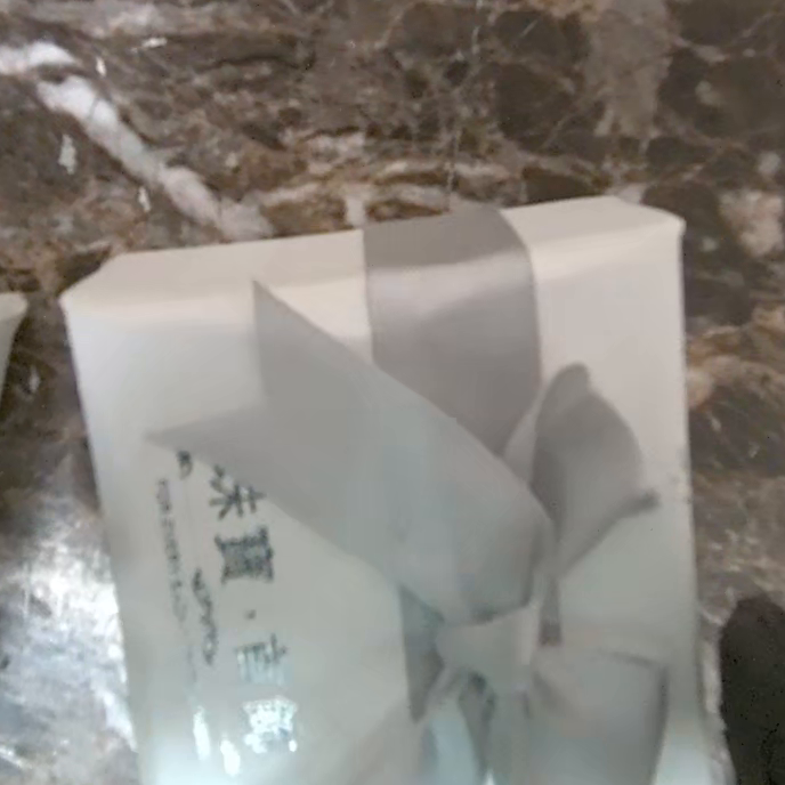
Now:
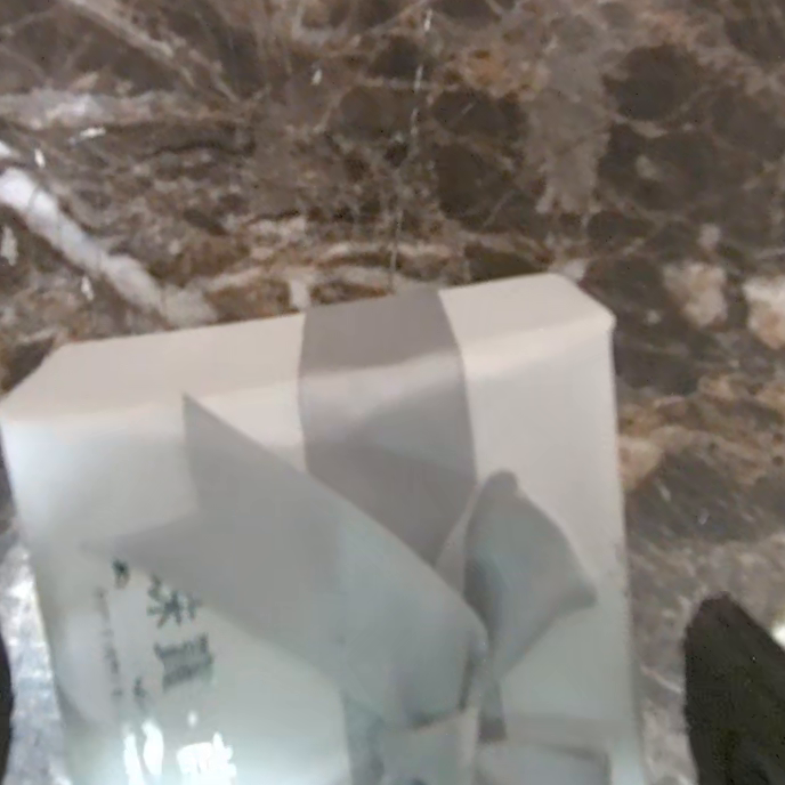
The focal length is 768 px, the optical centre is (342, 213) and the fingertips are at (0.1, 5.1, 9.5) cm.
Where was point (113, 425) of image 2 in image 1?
[181, 314]
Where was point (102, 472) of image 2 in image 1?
[168, 361]
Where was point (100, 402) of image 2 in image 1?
[169, 292]
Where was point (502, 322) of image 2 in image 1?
[570, 227]
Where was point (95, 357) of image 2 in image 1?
[155, 261]
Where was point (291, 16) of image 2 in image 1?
out of view
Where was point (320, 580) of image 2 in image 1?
[383, 471]
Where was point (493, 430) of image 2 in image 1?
[561, 329]
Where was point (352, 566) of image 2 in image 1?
[417, 457]
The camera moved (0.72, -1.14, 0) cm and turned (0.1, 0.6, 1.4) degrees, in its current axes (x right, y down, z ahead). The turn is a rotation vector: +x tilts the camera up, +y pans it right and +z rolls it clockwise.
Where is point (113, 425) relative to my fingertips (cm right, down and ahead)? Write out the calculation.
Match in image 1: (181, 314)
Lens distortion: small
Corrected for the turn = (181, 314) rotated by (-0.1, -0.6, -1.4) degrees = (175, 320)
Parallax in y = 320 - 425 = -105 px
Pixels from centre = 320 - 213 = 107 px
Depth = (focal length * move down - pixels from centre * move ahead) / parallax = (768 * (-1.14) - 107 * 0) / (-105) = (-875.52 - 0) / (-105) = -875.52 / (-105) = 8.3 cm
Right of the camera = (x - centre x) * depth / focal length = (113 - 342) * 8.3 / 768 = -2.5 cm
Down from the camera = (y - centre y) * depth / focal length = (425 - 213) * 8.3 / 768 = 2.3 cm
From the fingertips = (right, down, depth) - fingertips = (-2.5, 2.3, 8.3) - (0.1, 5.1, 9.5) = (-2.6, -2.8, -1.2) cm
Between the fingers? no
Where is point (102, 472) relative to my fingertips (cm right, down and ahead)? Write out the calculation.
Match in image 1: (168, 361)
Lens distortion: small
Corrected for the turn = (168, 361) rotated by (-0.1, -0.6, -1.4) degrees = (163, 367)
Parallax in y = 367 - 472 = -105 px
Pixels from centre = 367 - 213 = 154 px
Depth = (focal length * move down - pixels from centre * move ahead) / parallax = (768 * (-1.14) - 154 * 0) / (-105) = (-875.52 - 0) / (-105) = -875.52 / (-105) = 8.3 cm
Right of the camera: about -2.6 cm
Down from the camera: about 2.6 cm
From the fingertips = (right, down, depth) - fingertips = (-2.6, 2.6, 8.3) - (0.1, 5.1, 9.5) = (-2.7, -2.5, -1.2) cm
Between the fingers? no
